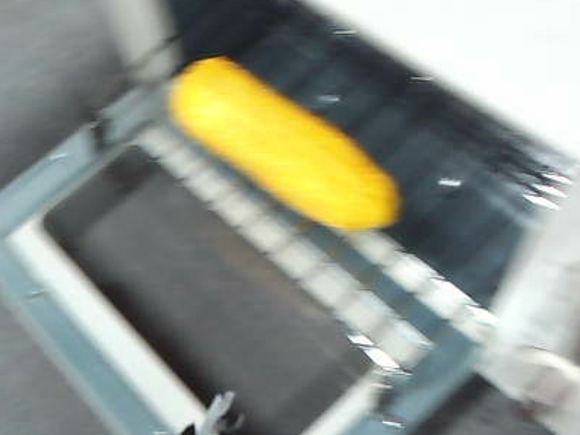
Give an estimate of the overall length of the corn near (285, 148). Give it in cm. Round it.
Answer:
~14 centimetres
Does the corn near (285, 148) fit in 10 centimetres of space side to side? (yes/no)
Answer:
Yes
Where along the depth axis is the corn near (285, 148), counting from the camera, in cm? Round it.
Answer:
~33 centimetres
